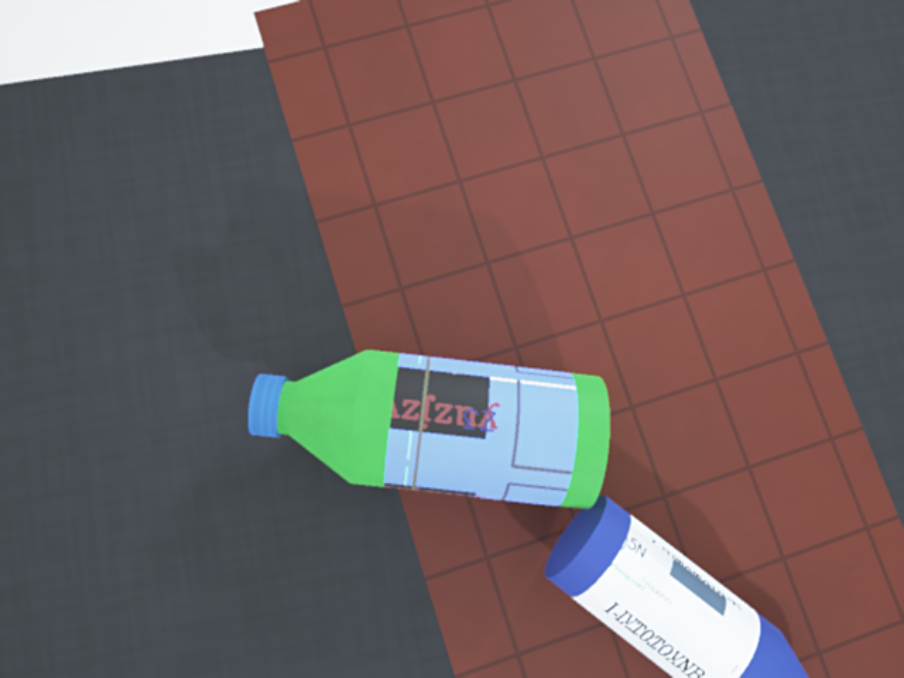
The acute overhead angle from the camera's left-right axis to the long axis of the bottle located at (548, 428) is 6°.
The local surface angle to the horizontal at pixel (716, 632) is 9°.
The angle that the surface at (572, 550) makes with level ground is 89°.
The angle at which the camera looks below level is 80°.
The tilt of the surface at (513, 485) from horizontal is 50°.
